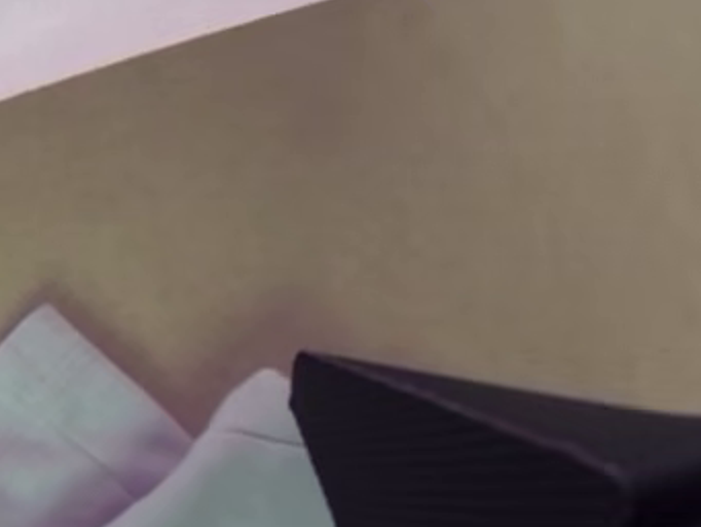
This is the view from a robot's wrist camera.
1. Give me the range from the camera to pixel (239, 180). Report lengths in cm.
19.8 cm
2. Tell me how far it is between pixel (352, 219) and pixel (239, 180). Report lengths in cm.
3.5 cm
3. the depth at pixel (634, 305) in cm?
23.9 cm
